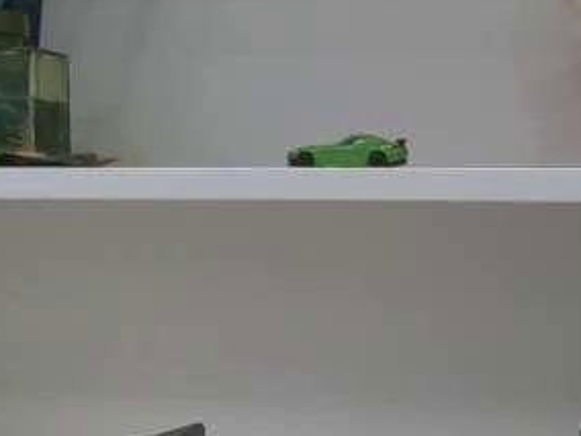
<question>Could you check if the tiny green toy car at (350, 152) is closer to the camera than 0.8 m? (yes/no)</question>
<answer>Yes</answer>
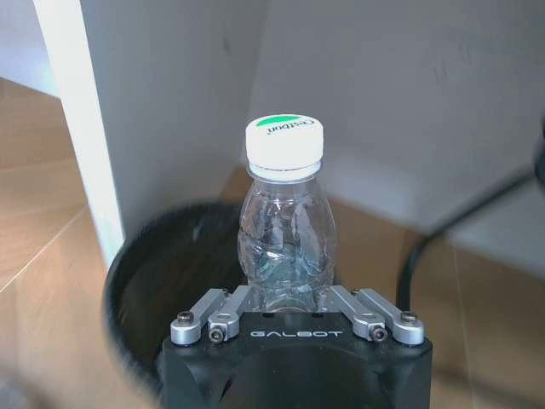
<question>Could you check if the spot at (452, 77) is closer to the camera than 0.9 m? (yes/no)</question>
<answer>Yes</answer>
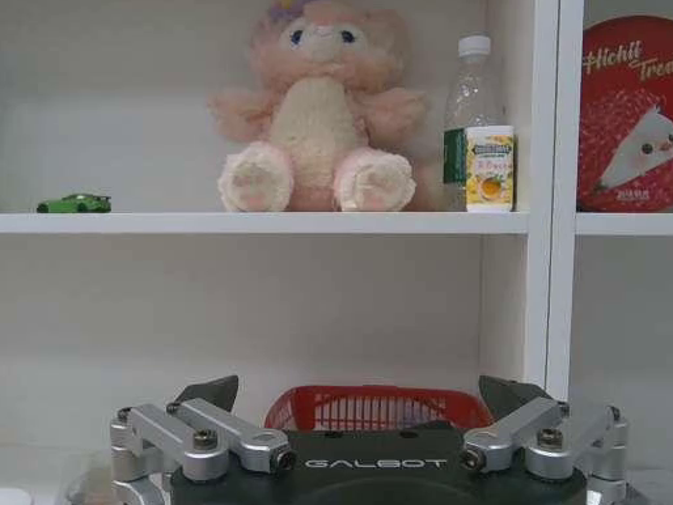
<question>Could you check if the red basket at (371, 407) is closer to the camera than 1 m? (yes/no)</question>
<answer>Yes</answer>
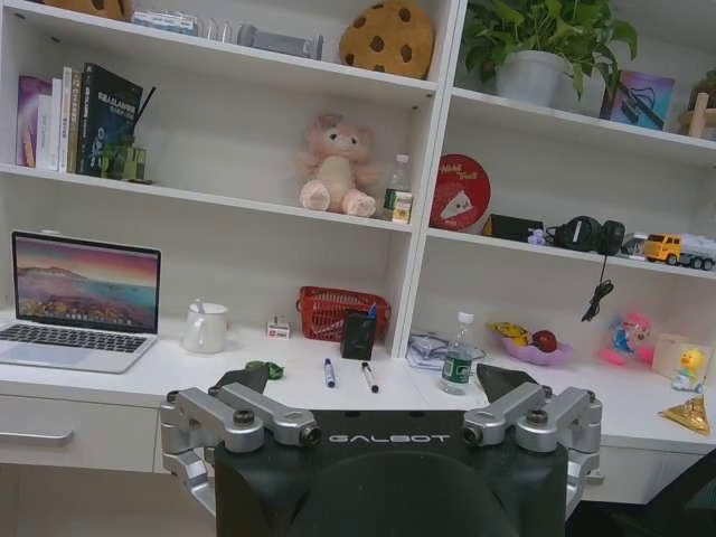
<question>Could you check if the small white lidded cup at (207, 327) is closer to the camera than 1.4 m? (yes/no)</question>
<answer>Yes</answer>
